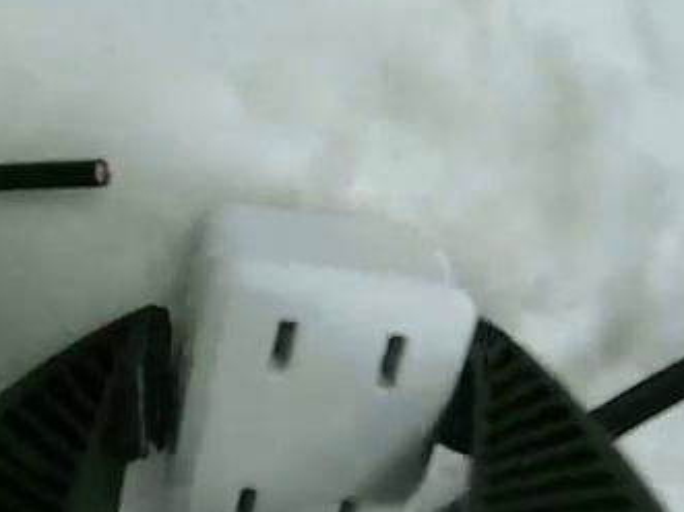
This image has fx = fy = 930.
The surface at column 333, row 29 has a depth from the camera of 11 cm.
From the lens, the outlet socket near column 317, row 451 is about 12 cm away.
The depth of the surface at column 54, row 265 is 13 cm.
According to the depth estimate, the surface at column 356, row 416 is 12 cm from the camera.
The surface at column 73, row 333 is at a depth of 13 cm.
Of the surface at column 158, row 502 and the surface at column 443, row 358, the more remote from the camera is the surface at column 158, row 502.
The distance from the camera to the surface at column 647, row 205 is 13 cm.
